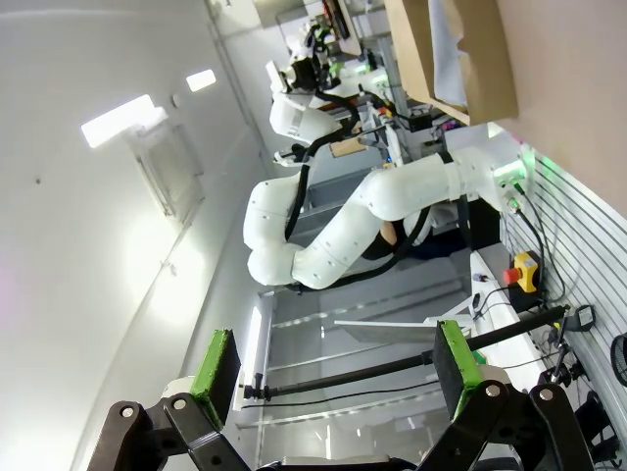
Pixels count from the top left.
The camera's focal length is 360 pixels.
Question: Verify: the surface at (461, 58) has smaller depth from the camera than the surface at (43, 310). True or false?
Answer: True.

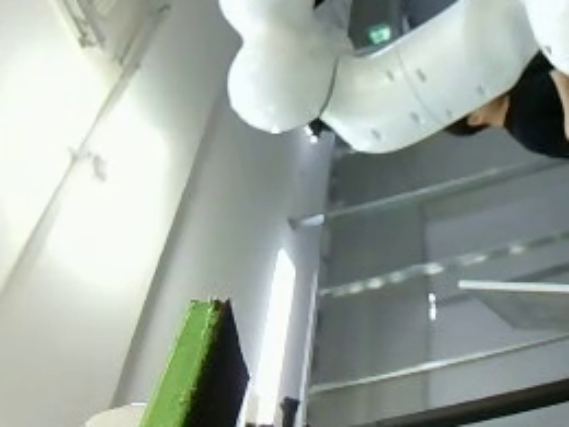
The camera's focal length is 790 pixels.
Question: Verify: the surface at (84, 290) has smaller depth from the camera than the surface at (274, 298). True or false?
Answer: True.

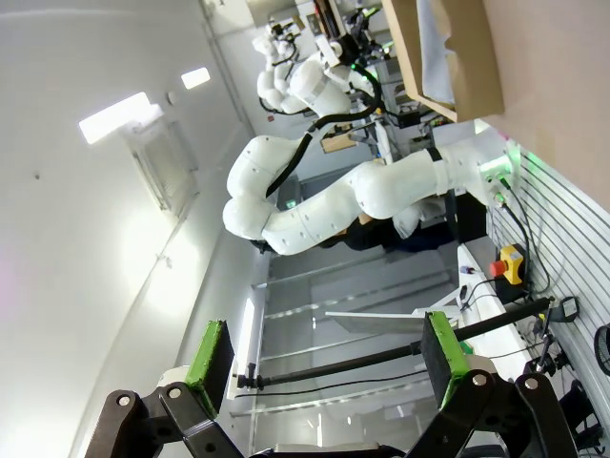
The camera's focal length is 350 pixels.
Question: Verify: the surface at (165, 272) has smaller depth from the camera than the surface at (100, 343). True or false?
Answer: False.

